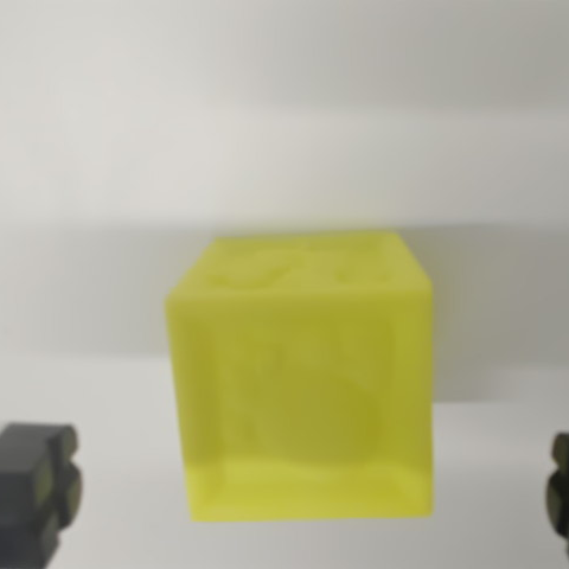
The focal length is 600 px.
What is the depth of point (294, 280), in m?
0.13
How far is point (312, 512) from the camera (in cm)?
13.5
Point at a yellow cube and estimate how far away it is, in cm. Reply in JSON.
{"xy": [301, 332], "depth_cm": 12.6}
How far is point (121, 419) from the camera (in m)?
0.18
